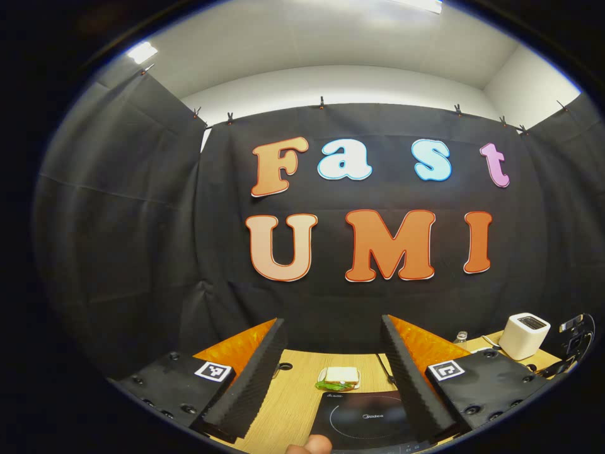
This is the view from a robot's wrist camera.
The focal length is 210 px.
How far off is the spot at pixel x=429, y=200 from whoever took this picture? Answer: 686 mm
Of the two, the spot at pixel x=296, y=130 and the spot at pixel x=399, y=152, which one is farther back? Answer: The spot at pixel x=296, y=130
What's the z-distance of the spot at pixel x=486, y=174 from the camera? Answer: 608 mm
depth from camera for the spot at pixel x=450, y=144 Answer: 679 mm
Does the spot at pixel x=234, y=133 appear closer to the camera than the spot at pixel x=247, y=346 in this picture? Return a boolean. Answer: False
Let me check the distance from the spot at pixel x=296, y=130 to the spot at pixel x=486, y=174. Answer: 978 mm
